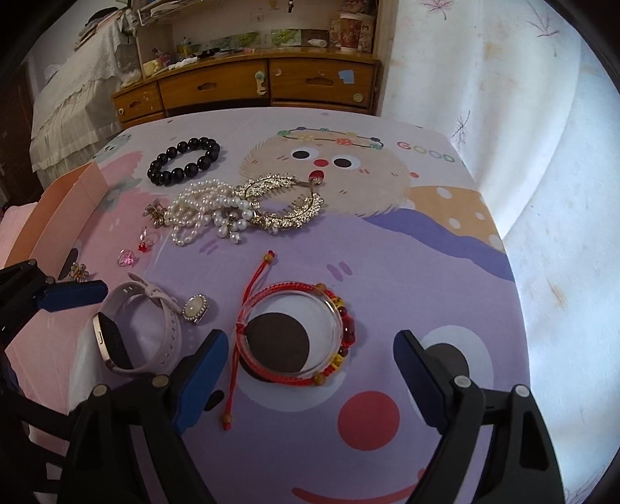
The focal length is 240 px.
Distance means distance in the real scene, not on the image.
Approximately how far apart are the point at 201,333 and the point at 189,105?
98.4 centimetres

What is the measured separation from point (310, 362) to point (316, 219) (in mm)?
105

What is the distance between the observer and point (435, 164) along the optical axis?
24.0 cm

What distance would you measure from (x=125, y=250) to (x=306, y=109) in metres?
0.327

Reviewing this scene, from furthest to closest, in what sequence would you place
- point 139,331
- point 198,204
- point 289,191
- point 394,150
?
point 394,150 > point 289,191 > point 198,204 > point 139,331

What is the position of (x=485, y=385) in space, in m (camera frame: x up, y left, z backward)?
(-0.076, -0.112, -0.108)

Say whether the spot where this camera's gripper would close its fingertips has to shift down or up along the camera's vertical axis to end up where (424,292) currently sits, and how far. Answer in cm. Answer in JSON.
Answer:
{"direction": "up", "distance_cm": 2.0}

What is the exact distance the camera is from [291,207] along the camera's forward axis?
18.1 cm

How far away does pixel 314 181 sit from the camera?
20.3cm

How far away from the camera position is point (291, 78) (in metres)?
0.587

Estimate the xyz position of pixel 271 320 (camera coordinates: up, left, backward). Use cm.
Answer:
(-3.1, 2.3, -13.4)

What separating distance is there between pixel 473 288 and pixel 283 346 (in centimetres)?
14.1

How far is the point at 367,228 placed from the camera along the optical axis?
0.573ft

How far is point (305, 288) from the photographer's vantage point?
14.3cm

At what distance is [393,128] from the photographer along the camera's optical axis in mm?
293

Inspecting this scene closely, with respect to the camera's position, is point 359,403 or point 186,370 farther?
point 359,403

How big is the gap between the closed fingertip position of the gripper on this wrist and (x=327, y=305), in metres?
0.019

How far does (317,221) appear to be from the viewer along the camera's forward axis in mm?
177

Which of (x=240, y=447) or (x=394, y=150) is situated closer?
(x=240, y=447)

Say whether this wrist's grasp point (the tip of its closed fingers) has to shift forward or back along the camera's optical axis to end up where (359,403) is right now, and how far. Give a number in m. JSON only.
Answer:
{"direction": "back", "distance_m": 0.021}

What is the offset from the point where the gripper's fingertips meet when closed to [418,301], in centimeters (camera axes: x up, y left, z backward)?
(1.5, -6.9, -1.3)

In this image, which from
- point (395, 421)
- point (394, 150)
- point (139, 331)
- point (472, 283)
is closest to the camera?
point (395, 421)

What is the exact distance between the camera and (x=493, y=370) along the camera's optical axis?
0.369 ft

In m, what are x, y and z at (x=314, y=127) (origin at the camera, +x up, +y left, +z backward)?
(0.186, -0.004, -0.277)

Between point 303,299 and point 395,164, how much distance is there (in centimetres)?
18.6

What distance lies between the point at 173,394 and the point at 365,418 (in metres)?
0.093
